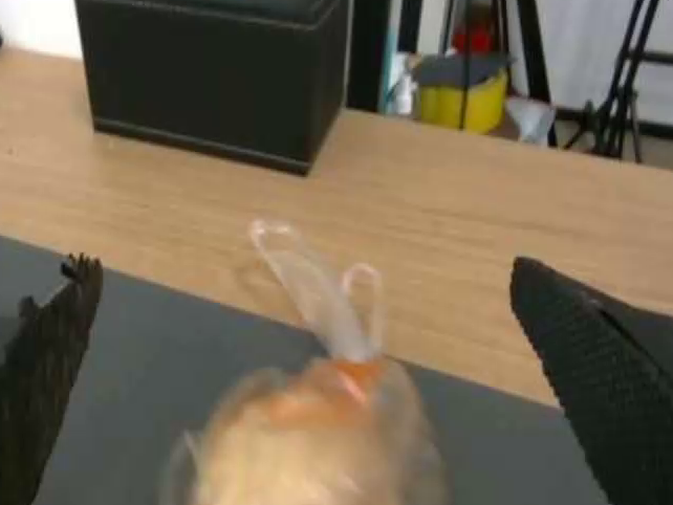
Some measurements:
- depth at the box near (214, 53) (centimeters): 37
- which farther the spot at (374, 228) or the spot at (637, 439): spot at (374, 228)
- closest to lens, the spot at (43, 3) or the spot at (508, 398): spot at (508, 398)
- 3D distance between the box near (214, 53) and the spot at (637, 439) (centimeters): 33
